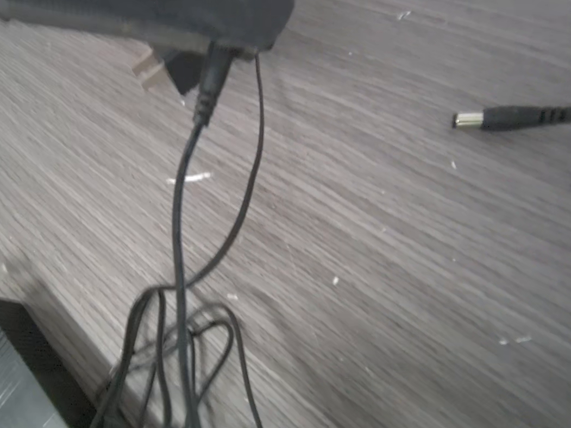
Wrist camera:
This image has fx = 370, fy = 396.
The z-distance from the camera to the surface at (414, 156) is 17.2 centimetres.
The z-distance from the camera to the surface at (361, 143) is 17.7 centimetres.
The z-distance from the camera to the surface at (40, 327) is 16.0 centimetres.
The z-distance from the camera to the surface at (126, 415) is 14.2 centimetres.
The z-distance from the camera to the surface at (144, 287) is 16.2 centimetres.
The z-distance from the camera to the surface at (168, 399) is 14.4 centimetres.
